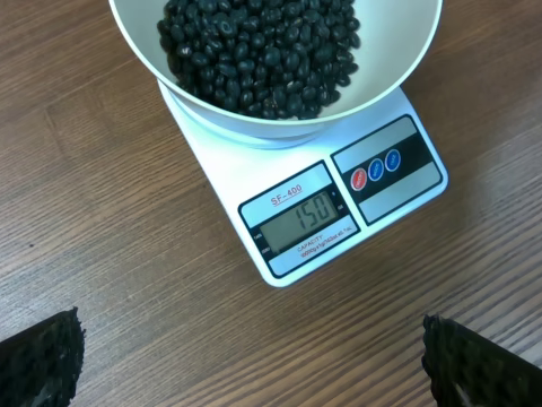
fingertip centering move for the white bowl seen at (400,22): 8.0 cm to the right, then 7.4 cm up
the white scale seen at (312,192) horizontal side vs hand: right
the white bowl ahead of fingertips along the gripper's pointing direction: 16.5 cm
